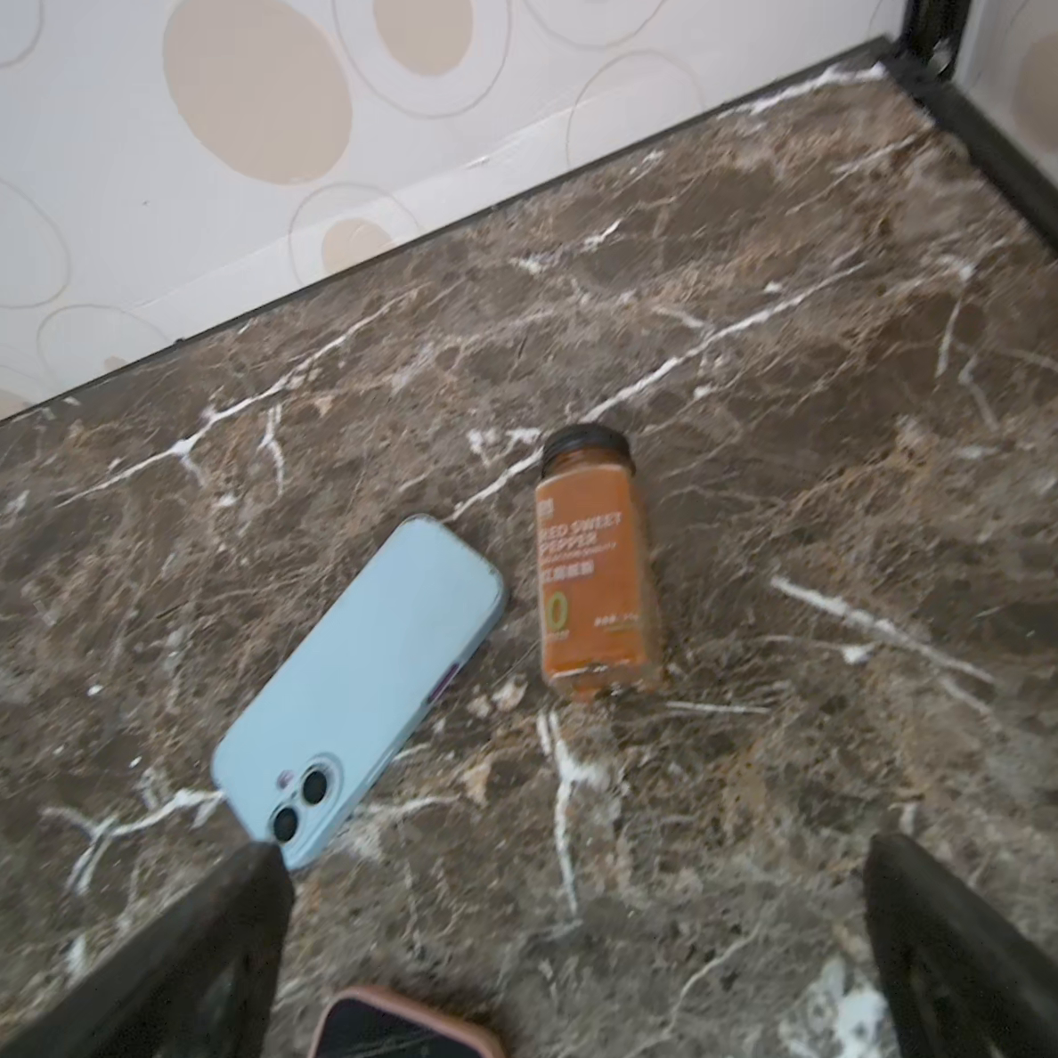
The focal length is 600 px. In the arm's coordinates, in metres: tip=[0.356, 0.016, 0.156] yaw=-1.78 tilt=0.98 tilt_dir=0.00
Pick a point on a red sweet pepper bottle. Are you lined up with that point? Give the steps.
Red sweet pepper bottle: at (591, 573)
Going straight down, the gripper lands at: (691, 865)
Error right in the picture ≈ -0.023 m
Error up in the picture ≈ 0.093 m
Picture right, in the arm's axes = (cos(yaw), sin(yaw)) = (cos(-1.78), sin(-1.78)) = (-0.208, -0.978)
Picture up, in the arm's axes = (-sin(yaw), cos(yaw)) = (0.978, -0.208)
Move = error right × picture right + error up × picture up = -0.023 × (-0.208, -0.978) + 0.093 × (0.978, -0.208) = (0.096, 0.003) m
Goal = tip + move = (0.356, 0.016) + (0.096, 0.003) = (0.452, 0.019) m
Length of the move = √(0.096² + 0.003²) = 0.096 m
Lined up (within 0.02 m)? 0.096 ≥ 0.02, so no
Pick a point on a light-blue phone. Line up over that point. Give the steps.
Light-blue phone: at (360, 688)
Going straight down, the gripper lands at: (691, 865)
Error right in the picture ≈ -0.142 m
Error up in the picture ≈ 0.068 m
Picture right, in the arm's axes = (cos(yaw), sin(yaw)) = (cos(-1.78), sin(-1.78)) = (-0.208, -0.978)
Picture up, in the arm's axes = (-sin(yaw), cos(yaw)) = (0.978, -0.208)
Move = error right × picture right + error up × picture up = -0.142 × (-0.208, -0.978) + 0.068 × (0.978, -0.208) = (0.096, 0.125) m
Goal = tip + move = (0.356, 0.016) + (0.096, 0.125) = (0.452, 0.141) m
Length of the move = √(0.096² + 0.125²) = 0.158 m
Lined up before moving (within 0.02 m)? 0.158 ≥ 0.02, so no
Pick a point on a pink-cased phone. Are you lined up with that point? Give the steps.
Pink-cased phone: at (406, 1029)
Going straight down, the gripper lands at: (691, 865)
Error right in the picture ≈ -0.102 m
Error up in the picture ≈ -0.048 m
Picture right, in the arm's axes = (cos(yaw), sin(yaw)) = (cos(-1.78), sin(-1.78)) = (-0.208, -0.978)
Picture up, in the arm's axes = (-sin(yaw), cos(yaw)) = (0.978, -0.208)
Move = error right × picture right + error up × picture up = -0.102 × (-0.208, -0.978) + (-0.048) × (0.978, -0.208) = (-0.026, 0.110) m
Goal = tip + move = (0.356, 0.016) + (-0.026, 0.110) = (0.330, 0.126) m
Length of the move = √((-0.026)² + 0.110²) = 0.113 m
Lined up (within 0.02 m)? 0.113 ≥ 0.02, so no
